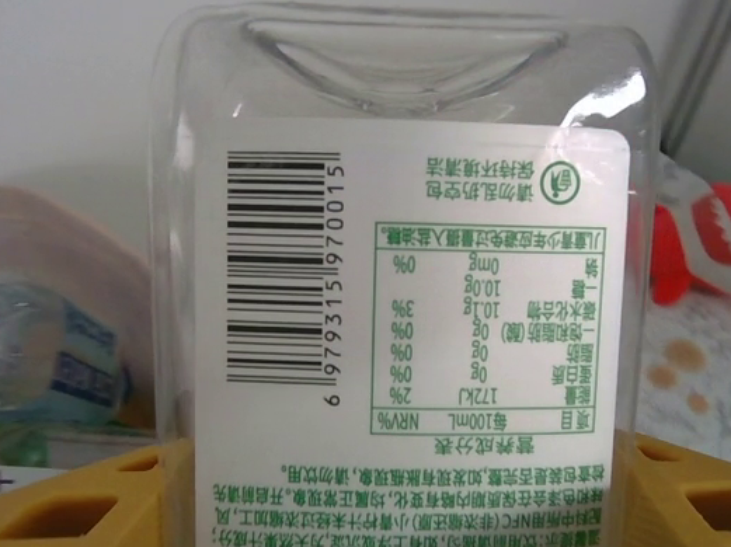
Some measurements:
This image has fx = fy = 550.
Q: how far between the point at (206, 320) and the point at (396, 191)
(Unit: centimetres)
A: 2.7
Q: How far away from the viewer does the point at (382, 261) sit? (Unit: centimetres)
A: 6.5
Q: If I drew a straight line from the point at (552, 244) to the point at (382, 261), how long would it be? (Unit: centimetres)
A: 2.0
Q: Can you tell me which is farther away, the point at (100, 3) or the point at (396, 191)?
A: point at (100, 3)
Q: What's the 3D distance the point at (62, 154) to the point at (100, 3)? (Unit: centimetres)
A: 12.8
Q: Depth of the point at (206, 320) from the viewer? (Unit: centimetres)
A: 6.7
